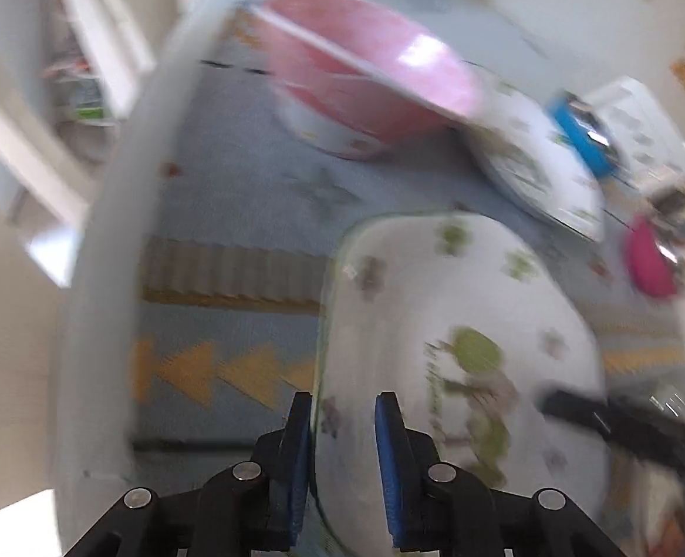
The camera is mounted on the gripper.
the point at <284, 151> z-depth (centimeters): 19.8
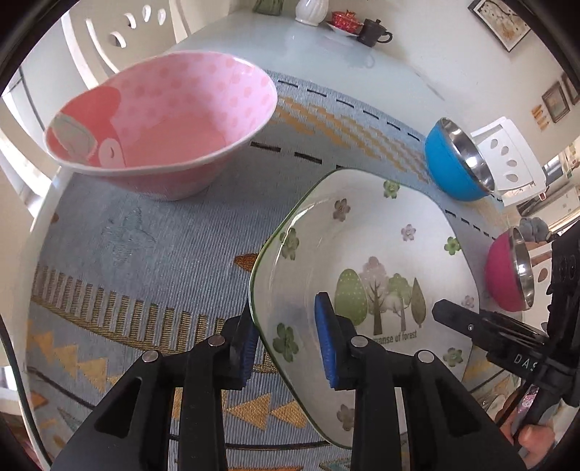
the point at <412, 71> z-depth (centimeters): 53.3
